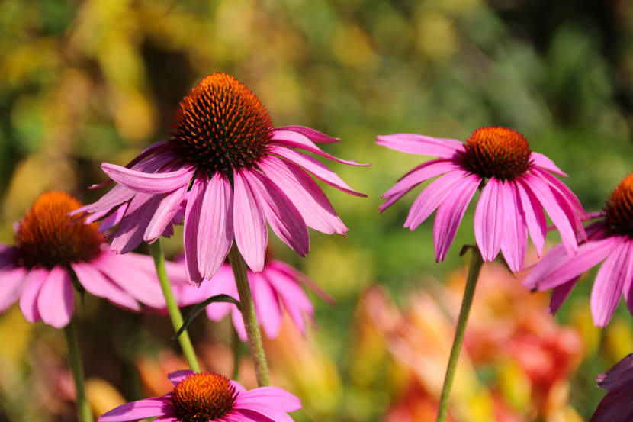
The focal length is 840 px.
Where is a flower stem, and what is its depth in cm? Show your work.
Location: (249, 316)
Endpoints: (233, 243), (265, 386)
Span in the image = √((265 - 233)² + (386 - 243)²) = 147 px
Real span ≈ 5.0 cm
Distance = focal length · real span / span in the image = 840 · 5.0 / 147 = 28.6 cm
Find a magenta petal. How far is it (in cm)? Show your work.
Location: (215, 225)
Endpoints: (208, 278), (221, 172)
Span in the image = √((221 - 208)² + (278 - 172)²) = 107 px
Real span ≈ 3.4 cm
Distance = focal length · real span / span in the image = 840 · 3.4 / 107 = 26.7 cm
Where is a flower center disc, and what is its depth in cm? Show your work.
Location: (221, 125)
Endpoints: (178, 110), (269, 142)
Span in the image = √((269 - 178)² + (142 - 110)²) = 96 px
Real span ≈ 3.5 cm
Distance = focal length · real span / span in the image = 840 · 3.5 / 96 = 30.6 cm
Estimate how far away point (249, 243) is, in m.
0.268
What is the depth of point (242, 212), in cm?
27.4
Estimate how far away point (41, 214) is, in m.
0.371
